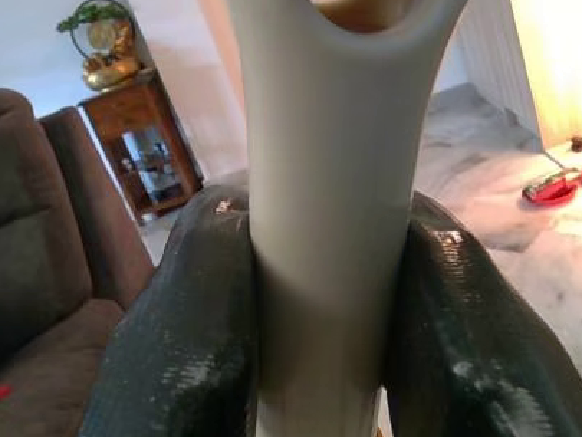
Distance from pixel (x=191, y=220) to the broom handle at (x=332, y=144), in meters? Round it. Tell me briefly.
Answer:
The straight-line distance between the broom handle at (x=332, y=144) and pixel (x=191, y=220) is 0.03 m.
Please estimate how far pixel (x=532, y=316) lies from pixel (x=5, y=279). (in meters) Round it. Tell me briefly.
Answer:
Pixel (x=5, y=279) lies at a distance from pixel (x=532, y=316) of about 0.94 m.
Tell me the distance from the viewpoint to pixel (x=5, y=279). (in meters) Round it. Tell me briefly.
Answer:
Looking through the camera, pixel (x=5, y=279) is about 0.88 m away.
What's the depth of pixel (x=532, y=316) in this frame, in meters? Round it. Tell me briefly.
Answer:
The range from the camera to pixel (x=532, y=316) is 0.07 m.
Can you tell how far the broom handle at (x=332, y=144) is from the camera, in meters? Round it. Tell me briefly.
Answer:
The distance between the lens and the broom handle at (x=332, y=144) is 0.06 m.
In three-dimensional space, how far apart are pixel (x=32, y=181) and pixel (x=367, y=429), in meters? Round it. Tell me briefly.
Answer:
In the real scene, pixel (x=32, y=181) and pixel (x=367, y=429) are separated by 0.91 m, point to point.
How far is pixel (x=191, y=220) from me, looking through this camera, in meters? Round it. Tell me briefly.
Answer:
Looking through the camera, pixel (x=191, y=220) is about 0.08 m away.
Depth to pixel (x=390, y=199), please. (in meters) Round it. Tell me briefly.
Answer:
The camera is separated from pixel (x=390, y=199) by 0.07 m.
